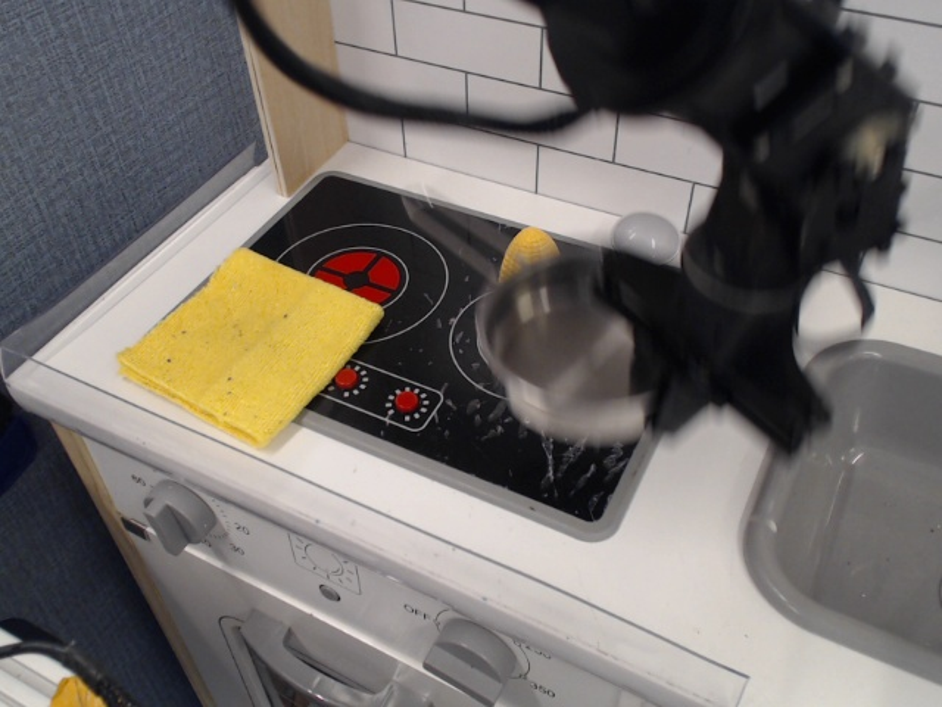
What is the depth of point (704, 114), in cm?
19.8
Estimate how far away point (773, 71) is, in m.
0.191
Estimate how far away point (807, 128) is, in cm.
20.2
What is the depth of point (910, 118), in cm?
21.5
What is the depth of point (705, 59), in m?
0.159
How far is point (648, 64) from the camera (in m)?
0.162
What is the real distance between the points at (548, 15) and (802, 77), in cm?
5.9
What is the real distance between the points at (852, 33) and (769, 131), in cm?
2.5
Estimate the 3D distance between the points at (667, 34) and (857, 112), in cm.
7.0
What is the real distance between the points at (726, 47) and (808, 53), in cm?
4.5
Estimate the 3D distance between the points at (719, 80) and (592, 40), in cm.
3.4
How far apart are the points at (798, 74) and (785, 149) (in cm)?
1.9
